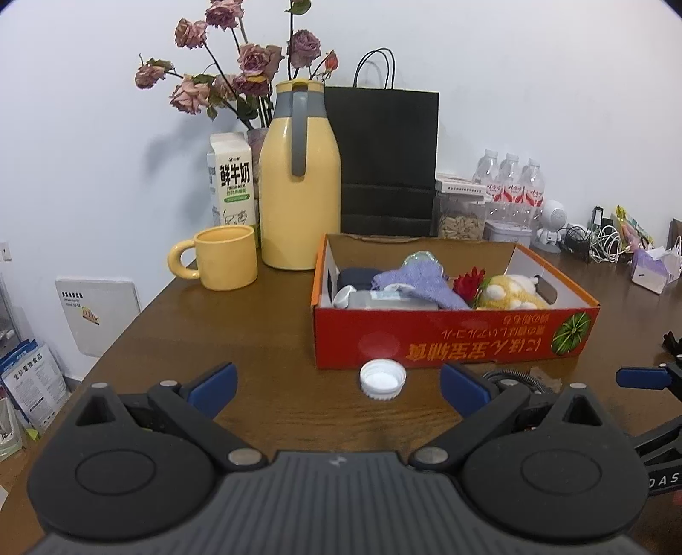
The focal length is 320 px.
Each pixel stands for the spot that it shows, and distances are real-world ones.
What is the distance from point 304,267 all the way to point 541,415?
46.2 centimetres

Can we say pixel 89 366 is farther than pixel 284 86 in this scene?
Yes

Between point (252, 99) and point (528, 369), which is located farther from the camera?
point (252, 99)

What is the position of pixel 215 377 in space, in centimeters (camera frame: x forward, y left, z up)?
(11.4, 4.8, -3.6)

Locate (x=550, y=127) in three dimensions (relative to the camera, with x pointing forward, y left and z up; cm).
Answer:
(61.9, -55.0, 41.2)

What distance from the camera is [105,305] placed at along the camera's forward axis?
0.856 m

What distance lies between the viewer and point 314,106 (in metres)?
0.446

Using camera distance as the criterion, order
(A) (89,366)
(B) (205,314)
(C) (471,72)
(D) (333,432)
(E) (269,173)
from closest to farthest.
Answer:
(D) (333,432), (B) (205,314), (E) (269,173), (C) (471,72), (A) (89,366)

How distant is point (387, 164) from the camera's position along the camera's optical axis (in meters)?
0.589

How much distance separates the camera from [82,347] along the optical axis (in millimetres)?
941

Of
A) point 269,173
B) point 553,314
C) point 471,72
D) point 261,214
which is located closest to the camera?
point 553,314

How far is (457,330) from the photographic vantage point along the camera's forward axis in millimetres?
280

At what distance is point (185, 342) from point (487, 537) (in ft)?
1.190

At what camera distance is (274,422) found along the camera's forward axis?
242 millimetres

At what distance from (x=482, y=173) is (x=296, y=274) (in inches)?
19.86

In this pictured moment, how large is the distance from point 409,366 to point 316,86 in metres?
0.428

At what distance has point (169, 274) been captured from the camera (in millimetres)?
820

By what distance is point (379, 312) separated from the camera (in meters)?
0.271

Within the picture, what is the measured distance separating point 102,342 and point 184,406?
3.913ft

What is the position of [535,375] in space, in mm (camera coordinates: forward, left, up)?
(282, -209, -96)

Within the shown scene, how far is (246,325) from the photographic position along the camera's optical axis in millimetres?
374

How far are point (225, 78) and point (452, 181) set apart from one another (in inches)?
19.17

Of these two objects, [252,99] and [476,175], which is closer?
[252,99]
